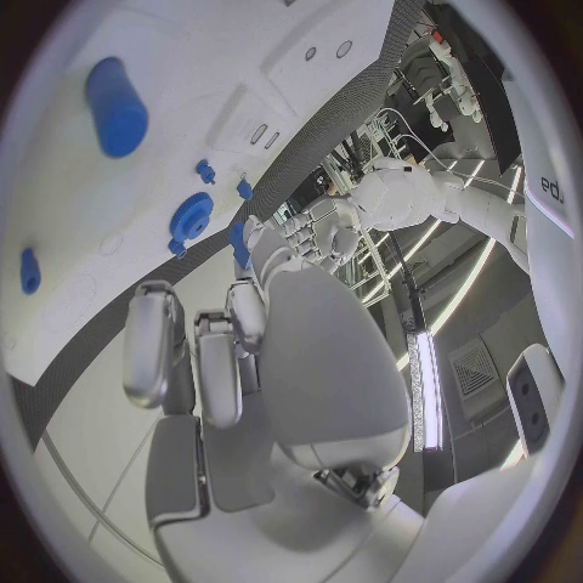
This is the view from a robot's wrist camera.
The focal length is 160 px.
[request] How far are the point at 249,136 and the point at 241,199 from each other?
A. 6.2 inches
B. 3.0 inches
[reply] A
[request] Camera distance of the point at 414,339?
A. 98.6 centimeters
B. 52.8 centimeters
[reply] B
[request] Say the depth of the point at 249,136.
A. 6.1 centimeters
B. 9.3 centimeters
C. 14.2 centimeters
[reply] C
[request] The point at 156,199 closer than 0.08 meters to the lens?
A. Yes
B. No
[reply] B
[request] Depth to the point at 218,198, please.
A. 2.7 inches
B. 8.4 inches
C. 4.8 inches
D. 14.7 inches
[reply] B
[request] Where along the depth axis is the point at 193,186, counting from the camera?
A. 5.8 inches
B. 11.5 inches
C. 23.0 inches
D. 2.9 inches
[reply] A
